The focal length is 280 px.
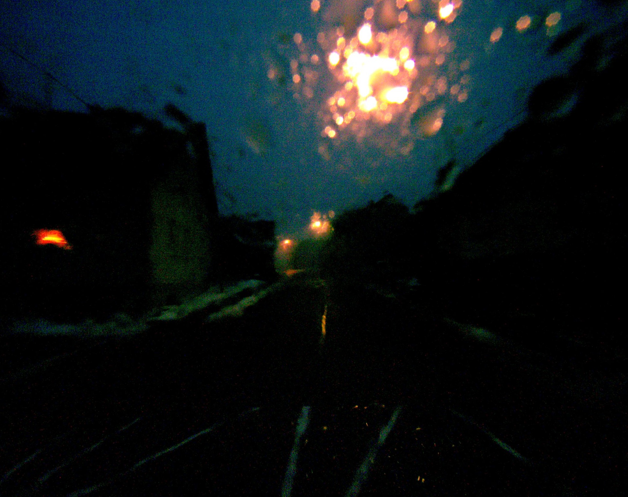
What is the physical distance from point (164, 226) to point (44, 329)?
4803 mm

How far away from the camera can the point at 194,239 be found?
14.5 m

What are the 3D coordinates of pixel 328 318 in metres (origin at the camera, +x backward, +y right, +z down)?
(-8.51, 0.43, 2.16)

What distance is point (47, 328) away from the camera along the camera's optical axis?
20.9ft

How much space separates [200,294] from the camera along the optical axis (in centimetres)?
1468

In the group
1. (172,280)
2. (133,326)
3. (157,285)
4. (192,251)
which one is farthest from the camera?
(192,251)

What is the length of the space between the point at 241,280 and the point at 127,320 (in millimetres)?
12565

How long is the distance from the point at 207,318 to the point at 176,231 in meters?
4.59

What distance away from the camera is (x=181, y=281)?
12.1 meters

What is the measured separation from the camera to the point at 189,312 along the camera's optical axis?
377 inches

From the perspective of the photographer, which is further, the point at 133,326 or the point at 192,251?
the point at 192,251

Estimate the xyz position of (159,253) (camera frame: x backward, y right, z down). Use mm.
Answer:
(-9660, -5458, 201)

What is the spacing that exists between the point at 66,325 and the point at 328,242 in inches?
1773

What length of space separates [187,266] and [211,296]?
1905mm

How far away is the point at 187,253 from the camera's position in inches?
535

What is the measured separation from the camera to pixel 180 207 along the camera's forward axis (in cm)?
1208

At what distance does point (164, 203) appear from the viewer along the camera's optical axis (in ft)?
33.2

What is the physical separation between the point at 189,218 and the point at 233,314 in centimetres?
683

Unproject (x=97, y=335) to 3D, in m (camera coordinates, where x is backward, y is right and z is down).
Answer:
(-6.22, -5.07, 2.03)

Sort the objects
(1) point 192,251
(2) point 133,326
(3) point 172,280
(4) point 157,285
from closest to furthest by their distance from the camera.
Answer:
1. (2) point 133,326
2. (4) point 157,285
3. (3) point 172,280
4. (1) point 192,251

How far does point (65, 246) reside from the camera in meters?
8.27
